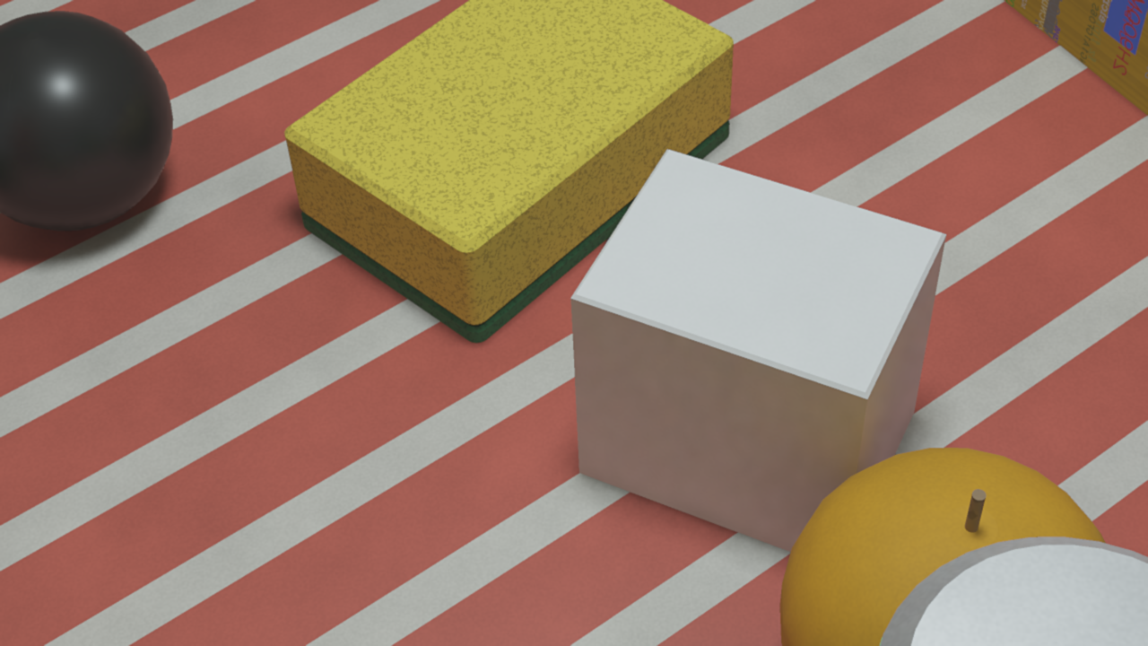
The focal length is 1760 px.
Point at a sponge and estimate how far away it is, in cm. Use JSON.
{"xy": [507, 146], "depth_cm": 43.5}
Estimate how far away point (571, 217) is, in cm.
44.2
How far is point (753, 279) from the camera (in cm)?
36.7
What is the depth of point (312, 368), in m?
0.44
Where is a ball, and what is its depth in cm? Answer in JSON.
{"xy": [77, 121], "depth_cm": 43.2}
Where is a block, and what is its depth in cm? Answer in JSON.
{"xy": [748, 345], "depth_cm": 35.5}
